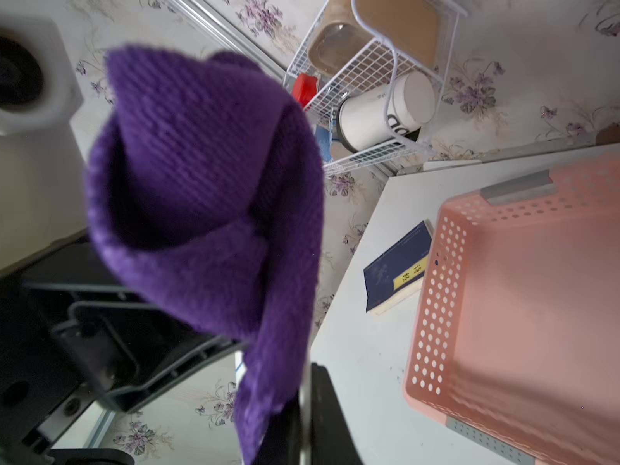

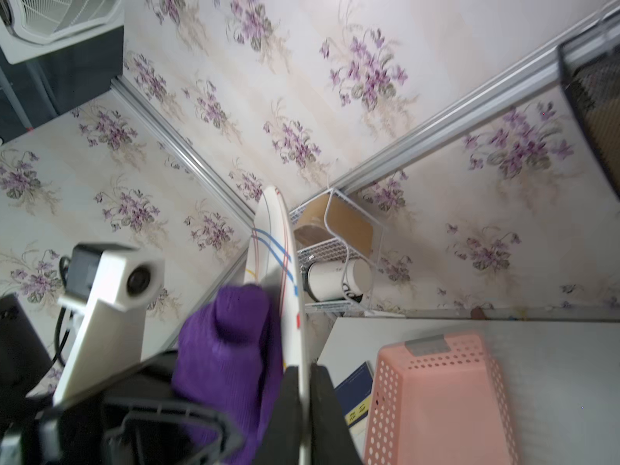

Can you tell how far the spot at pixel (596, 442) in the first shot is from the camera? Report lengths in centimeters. 25.8 centimeters
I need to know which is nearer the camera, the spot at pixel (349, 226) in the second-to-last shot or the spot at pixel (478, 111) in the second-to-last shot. The spot at pixel (478, 111) in the second-to-last shot
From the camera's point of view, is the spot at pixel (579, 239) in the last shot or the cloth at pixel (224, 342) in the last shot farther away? The spot at pixel (579, 239) in the last shot
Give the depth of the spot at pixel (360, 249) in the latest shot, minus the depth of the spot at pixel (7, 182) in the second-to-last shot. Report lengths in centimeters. 43.0 centimeters
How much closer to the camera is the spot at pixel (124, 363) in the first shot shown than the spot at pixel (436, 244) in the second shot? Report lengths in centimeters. 46.0 centimeters
